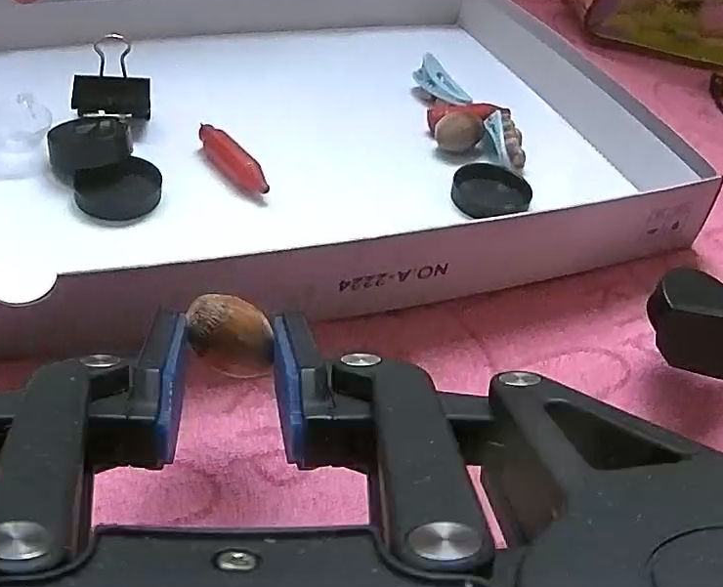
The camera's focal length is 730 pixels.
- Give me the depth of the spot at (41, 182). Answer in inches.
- 10.3 inches
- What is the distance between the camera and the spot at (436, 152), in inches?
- 12.6 inches
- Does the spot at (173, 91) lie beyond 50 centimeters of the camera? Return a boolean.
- false
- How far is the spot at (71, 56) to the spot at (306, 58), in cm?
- 12.5 centimeters
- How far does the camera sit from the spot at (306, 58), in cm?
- 37.3 centimeters
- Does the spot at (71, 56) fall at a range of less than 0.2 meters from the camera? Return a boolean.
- false
